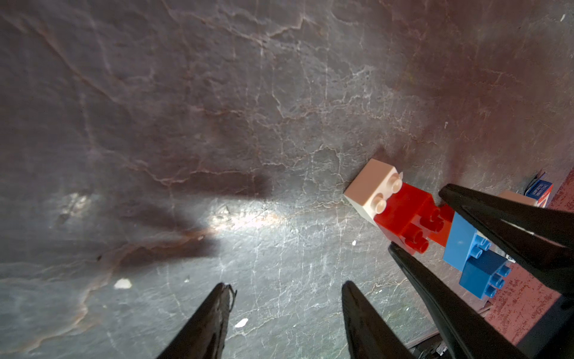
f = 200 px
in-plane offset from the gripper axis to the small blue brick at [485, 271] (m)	0.18 right; 0.07 down
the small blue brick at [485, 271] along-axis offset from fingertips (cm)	7
